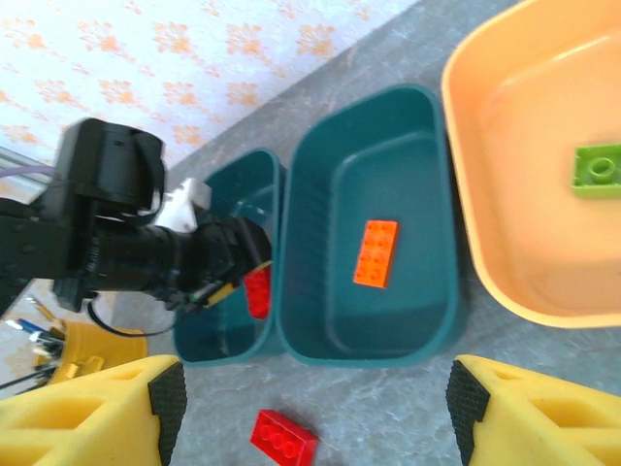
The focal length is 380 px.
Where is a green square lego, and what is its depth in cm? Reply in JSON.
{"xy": [598, 162], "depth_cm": 25.8}
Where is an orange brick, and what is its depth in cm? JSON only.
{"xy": [374, 257], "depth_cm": 35.8}
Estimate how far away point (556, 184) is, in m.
0.288
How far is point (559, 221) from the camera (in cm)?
27.8
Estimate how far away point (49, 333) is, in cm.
52.6
